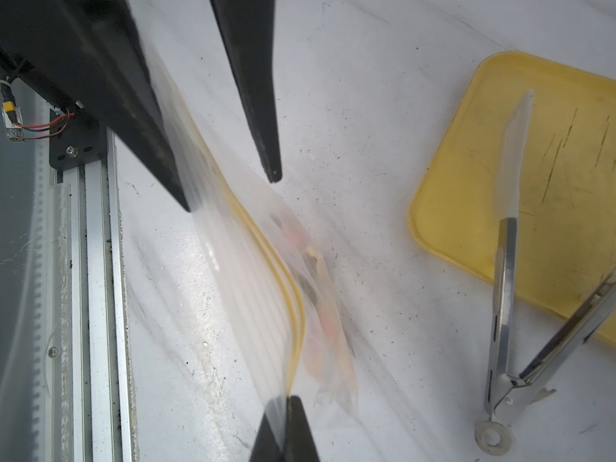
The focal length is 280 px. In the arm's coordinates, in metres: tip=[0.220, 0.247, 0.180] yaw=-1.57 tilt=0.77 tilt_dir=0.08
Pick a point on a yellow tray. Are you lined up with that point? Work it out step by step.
Yellow tray: at (612, 134)
Where the gripper would land if lowered straight down: (300, 372)
Offset right in the image ≈ 0.295 m
Offset up in the image ≈ 0.198 m
Image right, in the arm's axes = (cos(yaw), sin(yaw)) = (cos(-1.57), sin(-1.57)) = (0.001, -1.000)
Image up, in the arm's axes = (-sin(yaw), cos(yaw)) = (1.000, 0.001)
Move = offset right * image right + offset up * image up = 0.295 * (0.001, -1.000) + 0.198 * (1.000, 0.001) = (0.198, -0.295) m
Goal = tip + move = (0.220, 0.247) + (0.198, -0.295) = (0.418, -0.048) m
Length of the move = sqrt(0.198^2 + (-0.295)^2) = 0.355 m
Lined up (within 0.02 m)? 0.355 >= 0.02, so no
